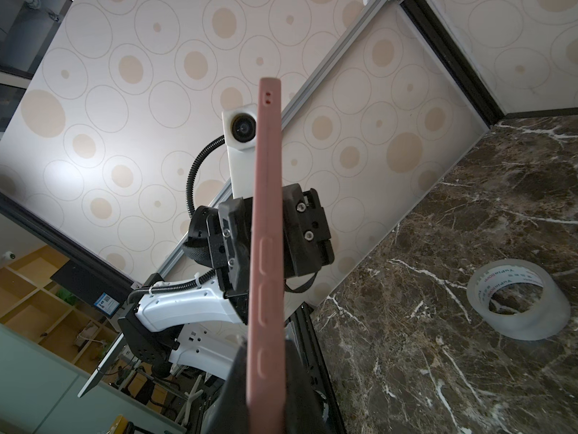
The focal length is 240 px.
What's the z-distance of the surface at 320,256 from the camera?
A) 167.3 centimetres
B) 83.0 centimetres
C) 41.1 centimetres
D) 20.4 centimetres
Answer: D
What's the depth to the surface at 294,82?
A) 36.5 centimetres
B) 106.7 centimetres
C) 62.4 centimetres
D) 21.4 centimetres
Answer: C
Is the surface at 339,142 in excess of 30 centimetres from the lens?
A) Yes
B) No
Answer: A
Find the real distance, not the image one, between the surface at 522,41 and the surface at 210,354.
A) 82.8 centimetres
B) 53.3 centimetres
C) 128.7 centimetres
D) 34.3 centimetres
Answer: A
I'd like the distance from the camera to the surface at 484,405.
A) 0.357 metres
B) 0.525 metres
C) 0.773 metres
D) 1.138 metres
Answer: A
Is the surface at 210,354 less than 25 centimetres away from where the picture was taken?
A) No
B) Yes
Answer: A
